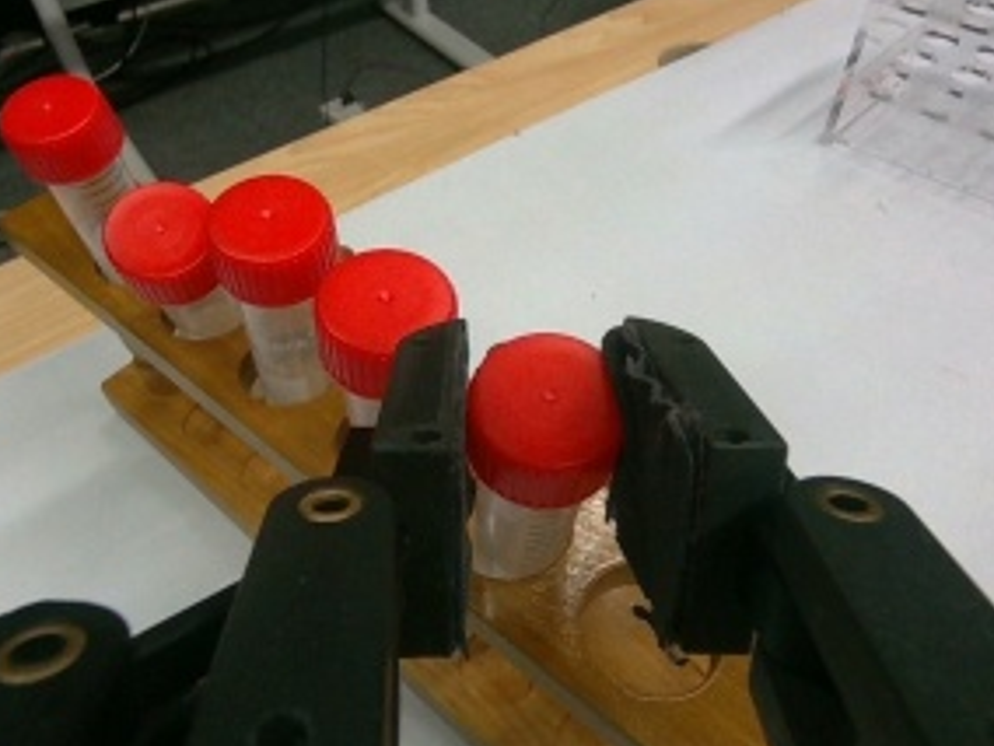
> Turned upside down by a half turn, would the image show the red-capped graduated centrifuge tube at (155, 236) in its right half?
Yes.
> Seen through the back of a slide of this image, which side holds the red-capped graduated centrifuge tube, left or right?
Right.
